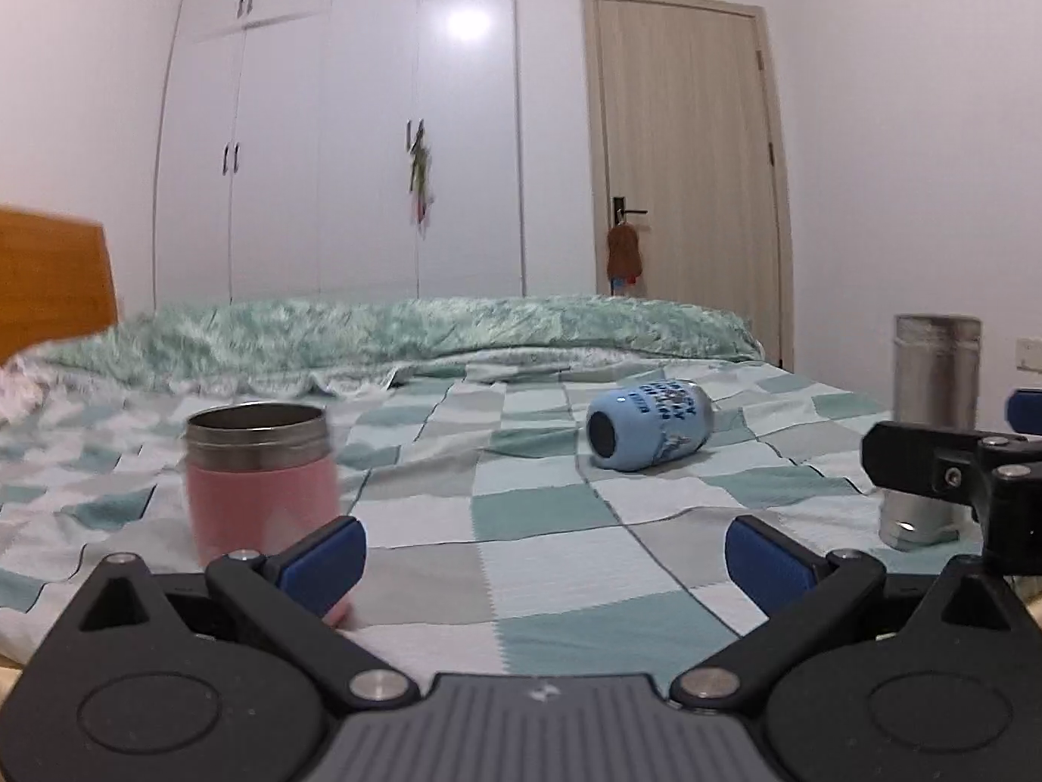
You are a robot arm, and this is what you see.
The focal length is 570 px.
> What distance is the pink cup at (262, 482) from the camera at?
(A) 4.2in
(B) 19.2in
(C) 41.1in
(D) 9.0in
D
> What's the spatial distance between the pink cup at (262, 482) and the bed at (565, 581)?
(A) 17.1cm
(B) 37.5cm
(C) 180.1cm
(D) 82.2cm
A
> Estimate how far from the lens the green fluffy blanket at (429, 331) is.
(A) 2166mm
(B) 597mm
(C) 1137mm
C
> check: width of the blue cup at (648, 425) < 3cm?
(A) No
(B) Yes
A
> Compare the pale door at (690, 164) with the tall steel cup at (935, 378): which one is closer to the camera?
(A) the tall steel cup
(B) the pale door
A
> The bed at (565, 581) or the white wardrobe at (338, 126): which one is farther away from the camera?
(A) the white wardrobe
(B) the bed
A
